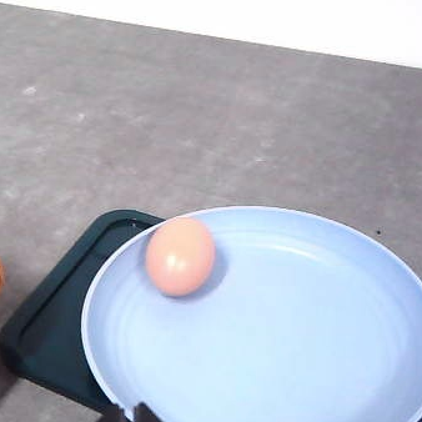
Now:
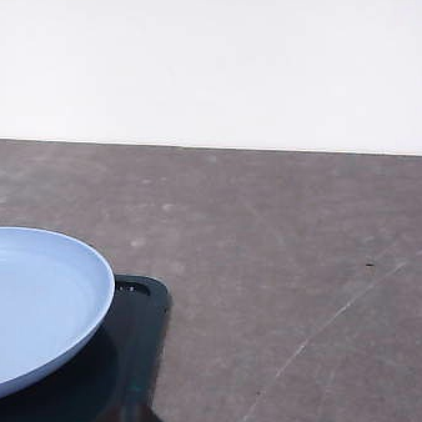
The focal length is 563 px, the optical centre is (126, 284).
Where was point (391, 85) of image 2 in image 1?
out of view
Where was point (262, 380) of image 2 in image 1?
out of view
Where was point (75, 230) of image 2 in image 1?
[358, 204]
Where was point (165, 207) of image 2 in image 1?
out of view
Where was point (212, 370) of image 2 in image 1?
out of view
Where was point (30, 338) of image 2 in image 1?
[329, 374]
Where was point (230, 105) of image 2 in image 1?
out of view
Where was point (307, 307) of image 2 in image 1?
out of view
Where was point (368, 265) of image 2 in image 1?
out of view
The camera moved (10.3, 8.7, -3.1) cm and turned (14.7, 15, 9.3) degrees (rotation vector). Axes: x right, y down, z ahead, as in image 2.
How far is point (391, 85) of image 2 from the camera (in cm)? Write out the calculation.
Same point in image 1: out of view, so can't triangulate
Depth ≈ 64.3 cm
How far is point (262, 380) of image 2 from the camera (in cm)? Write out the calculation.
Same point in image 1: out of view, so can't triangulate
Depth ≈ 32.9 cm
